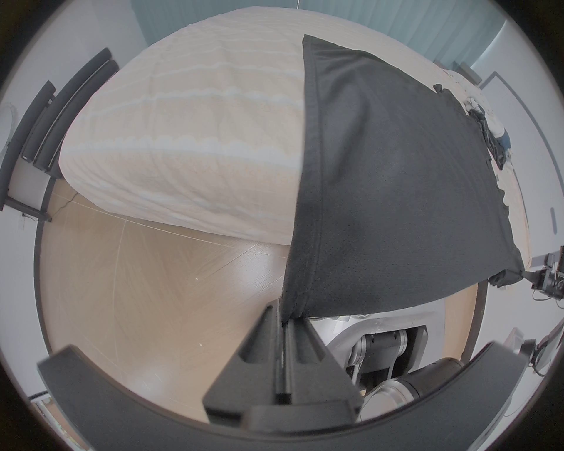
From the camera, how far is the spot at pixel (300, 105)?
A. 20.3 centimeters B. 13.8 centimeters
B.
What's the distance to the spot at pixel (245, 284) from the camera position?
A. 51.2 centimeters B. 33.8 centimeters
A.
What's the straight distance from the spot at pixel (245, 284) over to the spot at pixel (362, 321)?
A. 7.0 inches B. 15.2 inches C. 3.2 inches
B.
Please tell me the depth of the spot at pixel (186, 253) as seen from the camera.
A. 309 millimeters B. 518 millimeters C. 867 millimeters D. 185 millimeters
B.
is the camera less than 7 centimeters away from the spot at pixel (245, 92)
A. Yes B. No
B.
